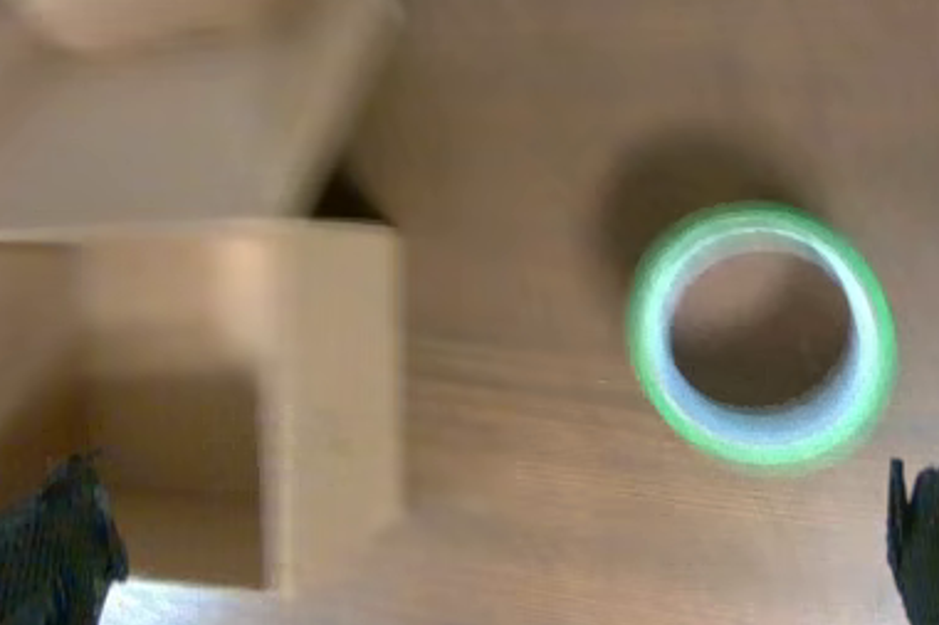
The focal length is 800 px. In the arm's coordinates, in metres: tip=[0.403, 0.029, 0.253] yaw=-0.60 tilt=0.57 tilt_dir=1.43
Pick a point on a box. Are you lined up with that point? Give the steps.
Box: at (151, 319)
Going straight down, the gripper lands at: (679, 341)
Gap right in the picture: about -0.276 m
Gap up in the picture: about 0.004 m
Picture right, in the arm's axes = (cos(yaw), sin(yaw)) = (cos(-0.60), sin(-0.60)) = (0.825, -0.565)
Picture up, in the arm's axes = (-sin(yaw), cos(yaw)) = (0.565, 0.825)
Move = gap right * picture right + gap up * picture up = -0.276 * (0.825, -0.565) + 0.004 * (0.565, 0.825) = (-0.225, 0.159) m
New position = tip + move = (0.403, 0.029) + (-0.225, 0.159) = (0.178, 0.188) m
Length of the move = sqrt((-0.225)^2 + 0.159^2) = 0.276 m
Lined up (within 0.02 m)? 0.276 >= 0.02, so no
